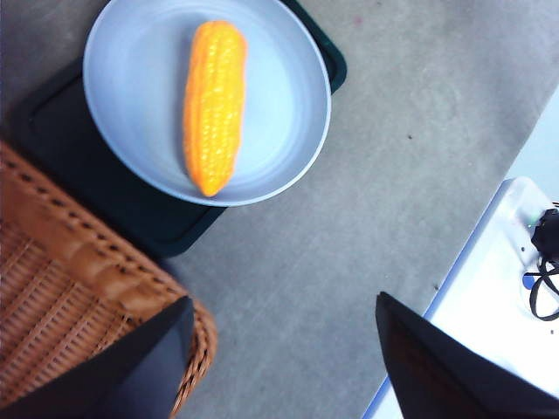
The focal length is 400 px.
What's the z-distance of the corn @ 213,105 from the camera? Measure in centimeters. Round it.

Somewhere near 30 cm.

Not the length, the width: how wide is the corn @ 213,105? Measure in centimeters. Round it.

Looks like 5 cm.

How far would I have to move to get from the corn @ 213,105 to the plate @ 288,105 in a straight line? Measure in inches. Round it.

About 4 in, straight-line.

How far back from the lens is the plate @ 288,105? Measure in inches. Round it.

The camera is 15 in from the plate @ 288,105.

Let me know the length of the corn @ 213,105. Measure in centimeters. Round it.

14 cm or so.

